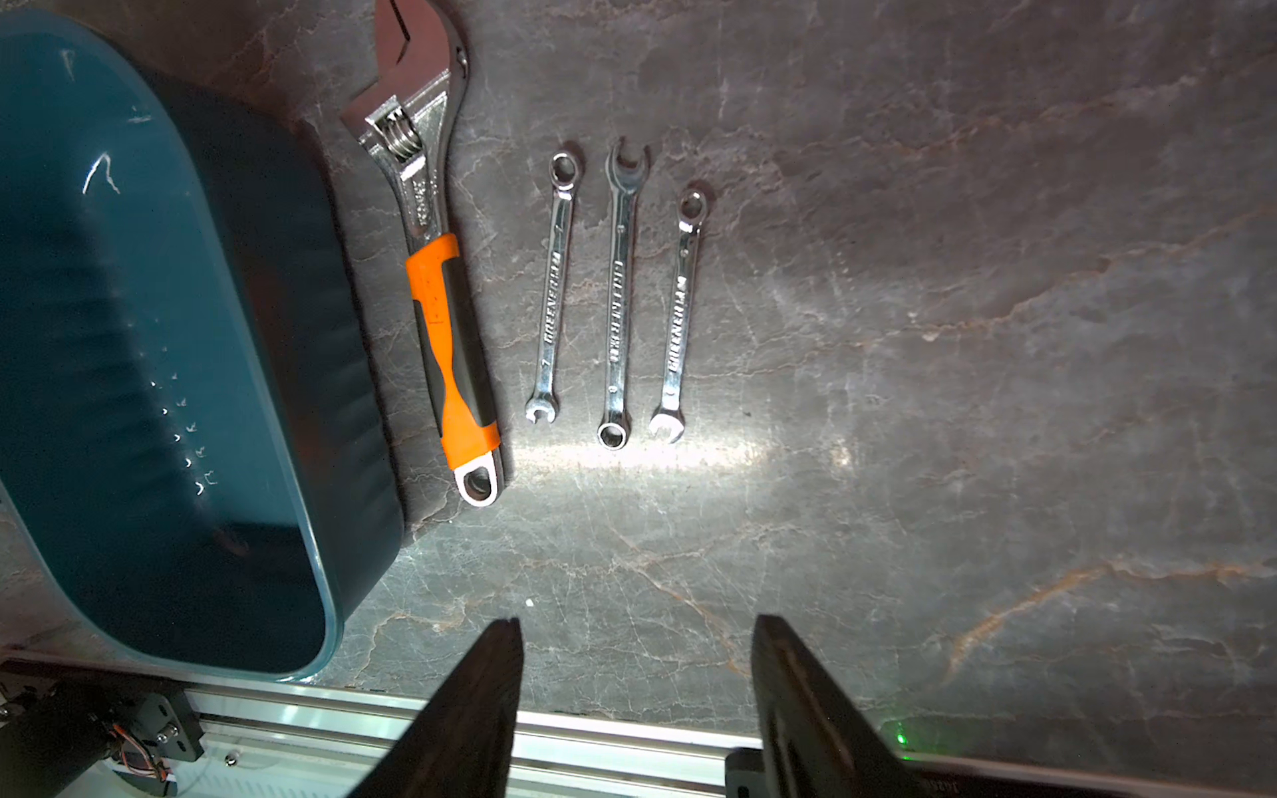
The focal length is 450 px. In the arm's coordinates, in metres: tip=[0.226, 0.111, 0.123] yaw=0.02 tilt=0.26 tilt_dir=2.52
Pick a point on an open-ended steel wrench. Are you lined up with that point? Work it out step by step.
Open-ended steel wrench: at (667, 425)
Going straight down, the gripper lands at: (688, 431)
Offset right in the picture ≈ -0.010 m
Offset up in the picture ≈ 0.002 m
Picture right, in the arm's axes = (cos(yaw), sin(yaw)) = (cos(0.02), sin(0.02)) = (1.000, 0.020)
Picture up, in the arm's axes = (-sin(yaw), cos(yaw)) = (-0.020, 1.000)
Move = offset right × picture right + offset up × picture up = -0.010 × (1.000, 0.020) + 0.002 × (-0.020, 1.000) = (-0.010, 0.002) m
New position = tip + move = (0.226, 0.111) + (-0.010, 0.002) = (0.216, 0.113) m
Length of the move = √((-0.010)² + 0.002²) = 0.010 m
Lined up (within 0.02 m)? 0.010 < 0.02, so yes
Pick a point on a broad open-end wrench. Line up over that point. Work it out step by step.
Broad open-end wrench: at (627, 175)
Going straight down, the gripper lands at: (688, 431)
Offset right in the picture ≈ -0.027 m
Offset up in the picture ≈ 0.100 m
Picture right, in the arm's axes = (cos(yaw), sin(yaw)) = (cos(0.02), sin(0.02)) = (1.000, 0.020)
Picture up, in the arm's axes = (-sin(yaw), cos(yaw)) = (-0.020, 1.000)
Move = offset right × picture right + offset up × picture up = -0.027 × (1.000, 0.020) + 0.100 × (-0.020, 1.000) = (-0.029, 0.099) m
New position = tip + move = (0.226, 0.111) + (-0.029, 0.099) = (0.197, 0.210) m
Length of the move = √((-0.029)² + 0.099²) = 0.103 m
Lined up before the move (within 0.02 m)? 0.103 ≥ 0.02, so no
